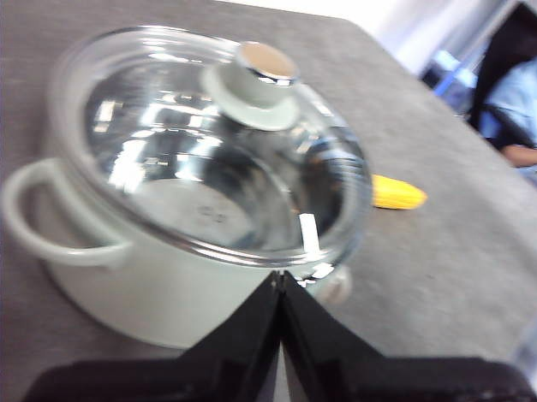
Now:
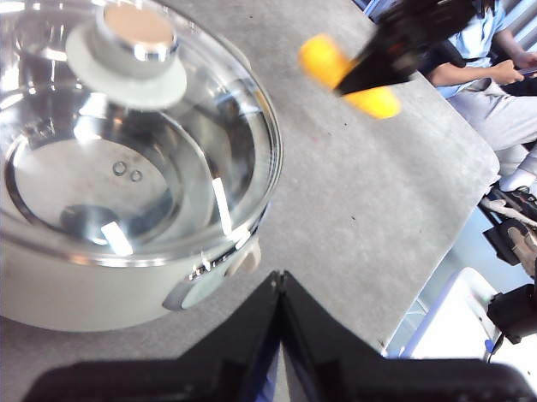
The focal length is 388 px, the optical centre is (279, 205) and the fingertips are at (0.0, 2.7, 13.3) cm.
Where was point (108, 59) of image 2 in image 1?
[237, 86]
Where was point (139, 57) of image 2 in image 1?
[264, 84]
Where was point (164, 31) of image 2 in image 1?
[286, 68]
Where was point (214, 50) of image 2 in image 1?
[312, 101]
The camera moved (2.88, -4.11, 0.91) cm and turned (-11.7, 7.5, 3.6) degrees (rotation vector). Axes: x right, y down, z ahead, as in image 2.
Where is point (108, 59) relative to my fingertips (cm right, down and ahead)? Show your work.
Same point in image 1: (237, 86)
Lens distortion: small
Corrected for the turn = (237, 86) rotated by (11.7, -7.5, -3.6) degrees = (167, -7)
Disparity in y = -7 − 59 = -66 px
Pixels from centre = -7 − 205 = -212 px
Depth = (focal length × move down − pixels from centre × move ahead) ÷ disparity = (388 × (-4.11) − (-212) × 0.91) ÷ (-66) = (-1594.68 − (-192.92)) ÷ (-66) = -1401.76 ÷ (-66) = 21.2 cm
Right of the camera = (x − centre x) × depth ÷ focal length = (108 − 279) × 21.2 ÷ 388 = -9.3 cm
Down from the camera = (y − centre y) × depth ÷ focal length = (59 − 205) × 21.2 ÷ 388 = -8.0 cm
From the fingertips = (right, down, depth) − fingertips = (-9.3, -8.0, 21.2) − (0.0, 2.7, 13.3) = (-9.3, -10.7, 7.9) cm
Would the fingertips close on that exact spot? no
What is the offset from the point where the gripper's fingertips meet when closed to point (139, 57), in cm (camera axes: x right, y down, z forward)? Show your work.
Same point in image 1: (264, 84)
Lens distortion: small
Corrected for the turn = (264, 84) rotated by (11.7, -7.5, -3.6) degrees = (197, -10)
Disparity in y = -10 − 57 = -67 px
Pixels from centre = -10 − 205 = -215 px
Depth = (focal length × move down − pixels from centre × move ahead) ÷ disparity = (388 × (-4.11) − (-215) × 0.91) ÷ (-67) = (-1594.68 − (-195.65)) ÷ (-67) = -1399.03 ÷ (-67) = 20.9 cm
Right of the camera = (x − centre x) × depth ÷ focal length = (139 − 279) × 20.9 ÷ 388 = -7.5 cm
Down from the camera = (y − centre y) × depth ÷ focal length = (57 − 205) × 20.9 ÷ 388 = -8.0 cm
From the fingertips = (right, down, depth) − fingertips = (-7.5, -8.0, 20.9) − (0.0, 2.7, 13.3) = (-7.5, -10.7, 7.6) cm
Would the fingertips close on that exact spot? no
